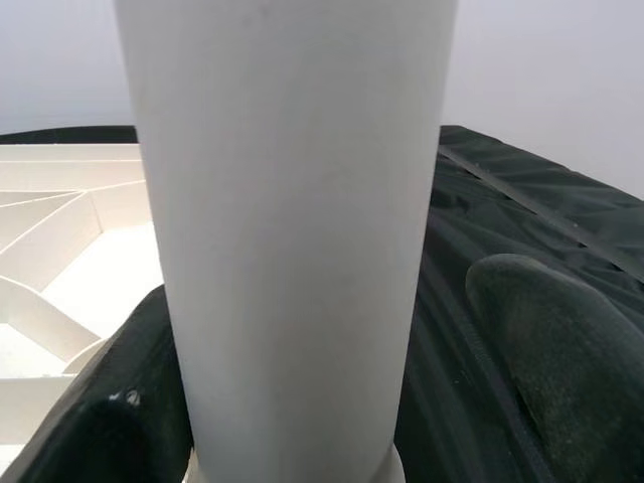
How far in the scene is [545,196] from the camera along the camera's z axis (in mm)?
341

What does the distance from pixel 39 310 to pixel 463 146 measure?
0.43 metres

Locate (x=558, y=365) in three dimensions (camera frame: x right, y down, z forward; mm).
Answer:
(39, 22, 67)

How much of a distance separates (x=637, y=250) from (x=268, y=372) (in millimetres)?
293

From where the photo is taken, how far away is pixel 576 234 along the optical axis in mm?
280

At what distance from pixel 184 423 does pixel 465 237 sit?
0.789 ft

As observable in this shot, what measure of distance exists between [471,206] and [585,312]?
270 millimetres

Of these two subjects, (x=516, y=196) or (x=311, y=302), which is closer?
(x=311, y=302)

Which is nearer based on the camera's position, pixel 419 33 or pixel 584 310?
pixel 419 33

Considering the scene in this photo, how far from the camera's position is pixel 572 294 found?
0.07 meters

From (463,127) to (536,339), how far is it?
0.55m

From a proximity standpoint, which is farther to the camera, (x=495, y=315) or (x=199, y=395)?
(x=495, y=315)

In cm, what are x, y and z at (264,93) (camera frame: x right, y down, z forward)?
(-0.6, -1.5, 4.3)

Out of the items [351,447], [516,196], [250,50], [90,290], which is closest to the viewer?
[250,50]

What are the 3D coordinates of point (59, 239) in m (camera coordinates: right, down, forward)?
(-0.168, 0.004, 0.261)

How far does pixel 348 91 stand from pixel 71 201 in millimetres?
315

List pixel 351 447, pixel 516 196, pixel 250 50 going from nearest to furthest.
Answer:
pixel 250 50
pixel 351 447
pixel 516 196

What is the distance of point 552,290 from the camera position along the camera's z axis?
2.91 inches

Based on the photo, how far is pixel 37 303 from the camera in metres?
0.19

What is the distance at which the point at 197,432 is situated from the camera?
0.214 ft

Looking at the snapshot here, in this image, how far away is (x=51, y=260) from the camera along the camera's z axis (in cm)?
24.5

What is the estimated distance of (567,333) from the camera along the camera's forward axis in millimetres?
67

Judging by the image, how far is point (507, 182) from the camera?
373mm
